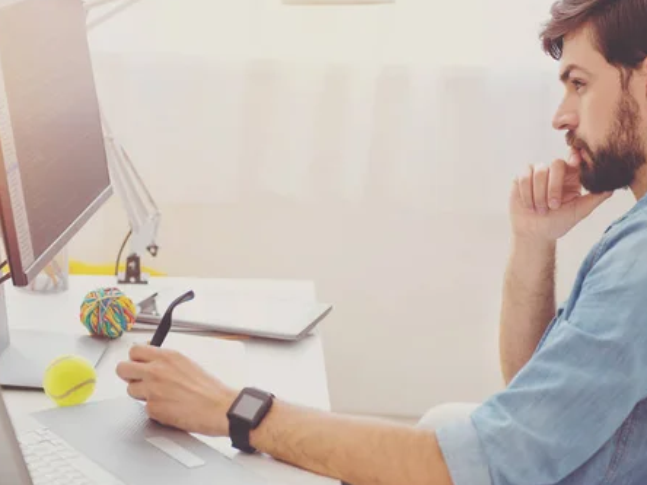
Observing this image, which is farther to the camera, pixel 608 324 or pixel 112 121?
pixel 112 121

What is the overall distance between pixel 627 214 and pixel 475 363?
1.72 metres

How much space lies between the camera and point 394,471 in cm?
108

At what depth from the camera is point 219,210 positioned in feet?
9.10

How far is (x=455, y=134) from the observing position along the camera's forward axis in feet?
8.73

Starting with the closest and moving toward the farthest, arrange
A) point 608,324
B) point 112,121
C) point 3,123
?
point 608,324 < point 3,123 < point 112,121

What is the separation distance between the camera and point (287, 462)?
1.15 metres

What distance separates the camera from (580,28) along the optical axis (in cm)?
133

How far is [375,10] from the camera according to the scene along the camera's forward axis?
2.62m

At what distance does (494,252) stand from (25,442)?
184cm

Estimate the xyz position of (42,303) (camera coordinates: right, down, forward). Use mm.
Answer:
(-437, 95, 1710)

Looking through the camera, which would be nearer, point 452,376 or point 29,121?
point 29,121

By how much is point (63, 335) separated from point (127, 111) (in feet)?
3.92

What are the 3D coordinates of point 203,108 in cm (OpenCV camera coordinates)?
(-29, -32, 264)

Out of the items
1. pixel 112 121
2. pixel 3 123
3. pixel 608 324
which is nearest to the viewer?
pixel 608 324

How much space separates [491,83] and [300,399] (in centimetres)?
146

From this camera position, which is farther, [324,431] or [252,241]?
[252,241]

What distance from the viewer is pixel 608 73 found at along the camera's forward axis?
1286 mm

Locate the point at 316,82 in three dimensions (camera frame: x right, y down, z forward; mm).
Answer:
(-16, -385, 2640)

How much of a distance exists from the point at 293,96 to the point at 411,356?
750 mm

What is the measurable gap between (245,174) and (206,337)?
3.77 ft

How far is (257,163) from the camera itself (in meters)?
2.68

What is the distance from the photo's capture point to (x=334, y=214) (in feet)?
9.12
